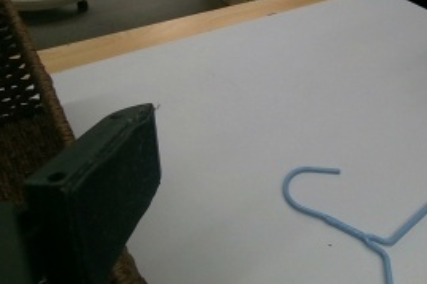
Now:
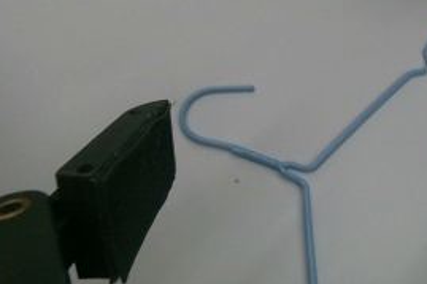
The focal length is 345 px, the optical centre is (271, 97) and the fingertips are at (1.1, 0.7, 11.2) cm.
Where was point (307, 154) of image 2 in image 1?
[386, 230]
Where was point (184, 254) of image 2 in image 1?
out of view
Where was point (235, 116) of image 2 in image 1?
[326, 192]
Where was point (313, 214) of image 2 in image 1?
[394, 282]
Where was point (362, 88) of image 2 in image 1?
out of view
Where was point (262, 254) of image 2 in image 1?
out of view
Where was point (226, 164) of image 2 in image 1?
[320, 230]
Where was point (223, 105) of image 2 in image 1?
[316, 182]
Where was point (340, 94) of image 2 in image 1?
[411, 183]
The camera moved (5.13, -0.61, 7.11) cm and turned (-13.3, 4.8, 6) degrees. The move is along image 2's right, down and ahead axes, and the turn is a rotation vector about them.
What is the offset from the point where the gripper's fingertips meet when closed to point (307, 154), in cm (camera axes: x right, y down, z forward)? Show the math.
Same point in image 1: (386, 230)
Lens distortion: small
Corrected for the turn = (386, 230) rotated by (13.3, -4.8, -6) degrees = (358, 132)
Parallax in x = 358 − 307 = 51 px
Pixels from centre = 358 − 271 = 87 px
Depth = (focal length × move right − pixels from centre × move ahead) / parallax = (345 × 5.13 − 87 × 7.11) / 51 = (1769.85 − 618.57) / 51 = 1151.28 / 51 = 22.6 cm
Right of the camera = (x − centre x) × depth / focal length = (307 − 271) × 22.6 / 345 = 2.4 cm
Down from the camera = (y − centre y) × depth / focal length = (154 − 97) × 22.6 / 345 = 3.7 cm
Offset = (right, down, depth) − fingertips = (2.4, 3.7, 22.6) − (1.1, 0.7, 11.2) = (1.3, 3.0, 11.4) cm
Between the fingers? no
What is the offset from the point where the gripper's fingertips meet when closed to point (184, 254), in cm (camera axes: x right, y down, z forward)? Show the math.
Same point in image 1: out of view, so can't triangulate
Depth ≈ 18.2 cm
Right of the camera = (x − centre x) × depth / focal length = (184 − 271) × 18.2 / 345 = -4.6 cm
Down from the camera = (y − centre y) × depth / focal length = (254 − 97) × 18.2 / 345 = 8.3 cm
Offset = (right, down, depth) − fingertips = (-4.6, 8.3, 18.2) − (1.1, 0.7, 11.2) = (-5.7, 7.6, 7.0) cm
Between the fingers? no
